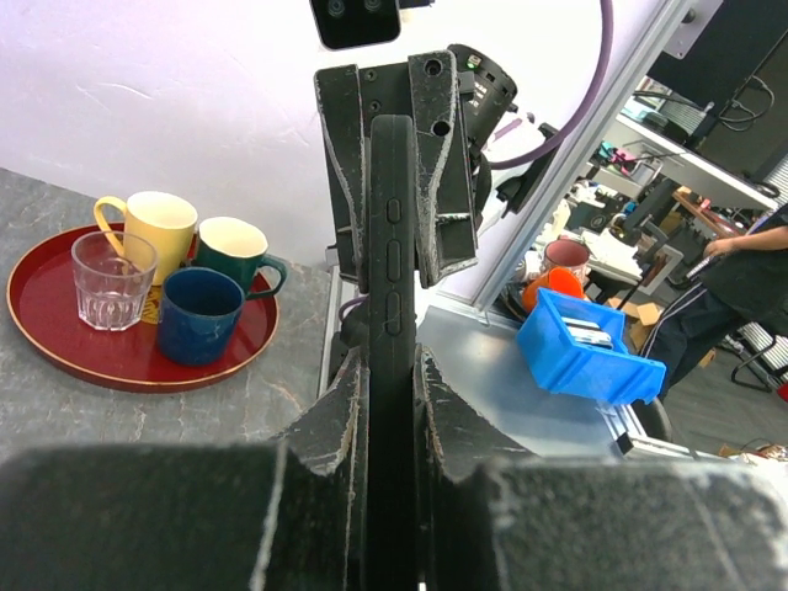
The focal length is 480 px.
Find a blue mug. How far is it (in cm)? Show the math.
Pixel: (203, 331)
Edge pixels: (180, 363), (211, 270)
Size in the image = √((211 − 180)² + (363 − 270)²) = 98 px
Actual size ≈ 11.4 cm
Distance = focal length × actual size ÷ size in the image = 480 × 11.4 ÷ 98 = 55.8 cm
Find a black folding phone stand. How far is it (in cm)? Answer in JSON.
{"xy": [389, 489], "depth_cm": 11.2}
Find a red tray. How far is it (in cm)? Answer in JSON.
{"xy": [124, 360], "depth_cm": 53.3}
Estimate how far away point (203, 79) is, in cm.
68.5
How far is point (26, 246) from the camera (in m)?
0.604
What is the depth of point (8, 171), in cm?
69.6
